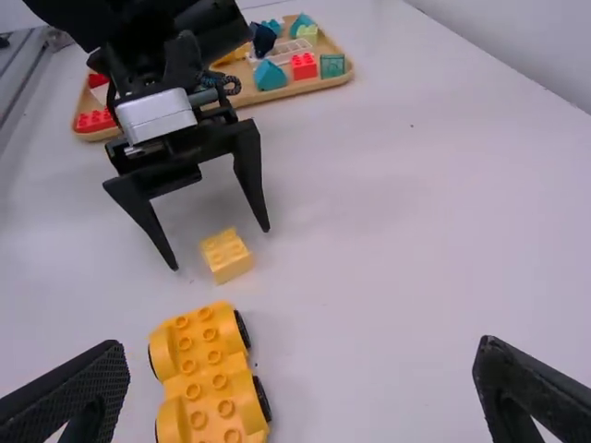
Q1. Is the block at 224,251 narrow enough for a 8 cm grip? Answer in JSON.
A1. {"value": true}

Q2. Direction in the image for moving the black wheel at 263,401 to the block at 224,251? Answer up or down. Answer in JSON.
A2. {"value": "up"}

